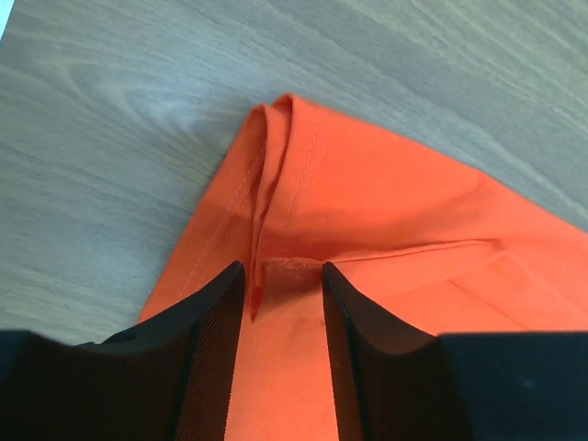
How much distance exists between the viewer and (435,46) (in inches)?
6.90

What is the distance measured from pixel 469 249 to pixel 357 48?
0.384 ft

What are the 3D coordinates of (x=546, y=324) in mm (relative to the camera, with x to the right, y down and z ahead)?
(158, 63, 224)

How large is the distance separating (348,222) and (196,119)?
8.6 cm

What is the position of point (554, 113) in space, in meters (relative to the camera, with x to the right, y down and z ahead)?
(0.145, -0.063, 0.200)

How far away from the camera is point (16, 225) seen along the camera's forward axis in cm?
15.2

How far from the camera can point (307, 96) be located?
16.7cm

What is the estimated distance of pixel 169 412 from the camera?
0.07 metres

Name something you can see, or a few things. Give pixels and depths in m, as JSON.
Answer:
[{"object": "cloth", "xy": [367, 202], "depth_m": 0.178}]

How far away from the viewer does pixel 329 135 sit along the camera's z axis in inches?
6.48

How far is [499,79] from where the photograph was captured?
18.7 centimetres

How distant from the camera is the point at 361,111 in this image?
0.17m

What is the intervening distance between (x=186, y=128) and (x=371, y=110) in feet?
0.29

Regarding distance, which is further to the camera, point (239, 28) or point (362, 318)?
point (239, 28)

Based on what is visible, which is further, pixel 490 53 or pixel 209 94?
pixel 490 53

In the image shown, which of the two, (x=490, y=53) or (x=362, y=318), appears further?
(x=490, y=53)

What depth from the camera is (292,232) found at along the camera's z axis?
0.565 feet

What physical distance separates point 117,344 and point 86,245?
111 mm
